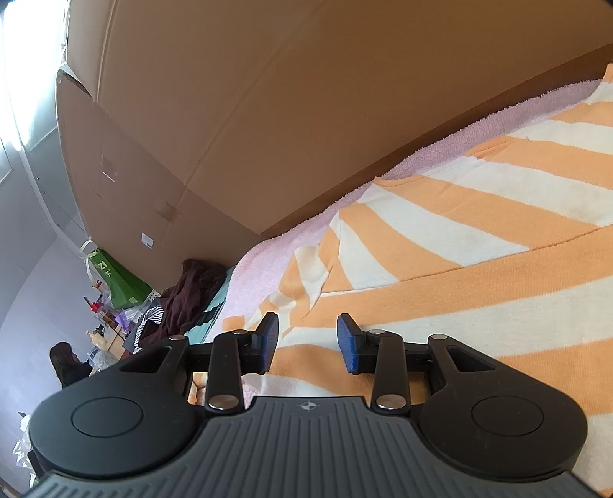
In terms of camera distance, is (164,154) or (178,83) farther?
(164,154)

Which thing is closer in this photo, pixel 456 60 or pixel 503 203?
pixel 503 203

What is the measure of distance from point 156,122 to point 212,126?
0.09 m

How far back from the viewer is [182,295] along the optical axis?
1.959ft

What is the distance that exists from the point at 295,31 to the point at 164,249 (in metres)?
0.62

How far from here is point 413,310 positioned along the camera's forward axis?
4.89 inches

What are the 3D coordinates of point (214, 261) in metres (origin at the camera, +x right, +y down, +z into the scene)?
(-0.212, 0.022, 0.608)

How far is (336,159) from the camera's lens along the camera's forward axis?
0.896 ft

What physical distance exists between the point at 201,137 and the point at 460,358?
324 millimetres

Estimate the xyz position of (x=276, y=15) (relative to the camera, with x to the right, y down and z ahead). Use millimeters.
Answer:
(-26, -183, 164)

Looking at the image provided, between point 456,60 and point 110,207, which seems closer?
point 456,60

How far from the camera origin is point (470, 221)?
129mm

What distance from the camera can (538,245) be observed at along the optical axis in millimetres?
95

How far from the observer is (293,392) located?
13.5 centimetres

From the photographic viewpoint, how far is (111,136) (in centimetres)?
37.7

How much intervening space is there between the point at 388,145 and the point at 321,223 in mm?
118

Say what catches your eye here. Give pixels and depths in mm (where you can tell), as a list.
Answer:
- person (69,364)
- green bag (119,283): 989 mm

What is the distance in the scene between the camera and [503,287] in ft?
0.31
